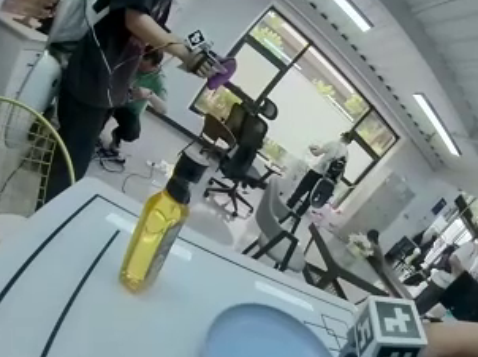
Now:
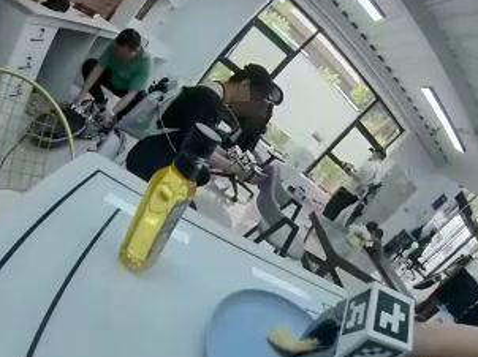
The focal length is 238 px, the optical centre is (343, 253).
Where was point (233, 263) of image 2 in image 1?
[232, 278]
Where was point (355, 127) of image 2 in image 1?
[351, 137]
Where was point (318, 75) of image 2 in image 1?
[312, 87]
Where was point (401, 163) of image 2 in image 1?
[398, 170]
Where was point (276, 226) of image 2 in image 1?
[275, 240]
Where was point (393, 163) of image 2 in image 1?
[390, 170]
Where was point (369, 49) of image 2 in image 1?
[360, 60]
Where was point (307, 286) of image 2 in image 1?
[308, 298]
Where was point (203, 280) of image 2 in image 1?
[201, 296]
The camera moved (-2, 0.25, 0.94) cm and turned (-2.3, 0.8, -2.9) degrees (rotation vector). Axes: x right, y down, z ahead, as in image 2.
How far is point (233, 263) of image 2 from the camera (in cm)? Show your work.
Match in image 1: (232, 278)
Lens distortion: too large to triangulate
Depth by eye ≈ 44.7 cm
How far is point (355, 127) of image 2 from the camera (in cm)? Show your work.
Match in image 1: (351, 137)
Lens distortion: too large to triangulate
Depth by eye ≈ 417.9 cm
